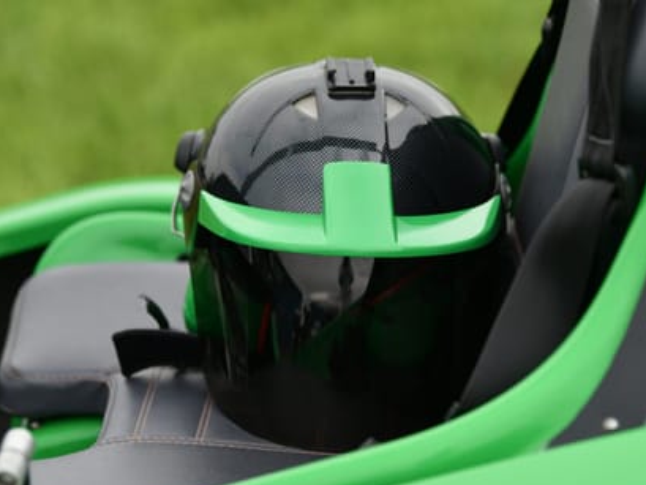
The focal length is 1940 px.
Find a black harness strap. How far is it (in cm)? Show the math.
Location: (157, 349)
Edge pixels: (114, 349), (204, 349)
Size in the image = 204 - 114 = 90 px
Actual size ≈ 8.2 cm
Distance from the camera = focal length × actual size / size in the image = 1940 × 8.2 / 90 = 176.8 cm
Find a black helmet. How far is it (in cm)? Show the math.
Location: (340, 251)
Edge pixels: (337, 447), (343, 59)
Size in the image = √((343 - 337)² + (447 - 59)²) = 388 px
Actual size ≈ 32.1 cm
Distance from the camera = focal length × actual size / size in the image = 1940 × 32.1 / 388 = 160.5 cm
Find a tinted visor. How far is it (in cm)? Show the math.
Location: (346, 343)
Edge pixels: (210, 375), (488, 321)
Size in the image = √((488 - 210)² + (375 - 321)²) = 283 px
Actual size ≈ 23.4 cm
Distance from the camera = focal length × actual size / size in the image = 1940 × 23.4 / 283 = 160.4 cm
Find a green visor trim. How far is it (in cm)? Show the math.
Location: (353, 221)
Edge pixels: (198, 215), (498, 225)
Size in the image = √((498 - 198)² + (225 - 215)²) = 300 px
Actual size ≈ 23.9 cm
Distance from the camera = focal length × actual size / size in the image = 1940 × 23.9 / 300 = 154.6 cm
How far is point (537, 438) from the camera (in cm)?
138.5
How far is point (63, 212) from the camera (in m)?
2.273
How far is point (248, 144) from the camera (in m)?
1.619
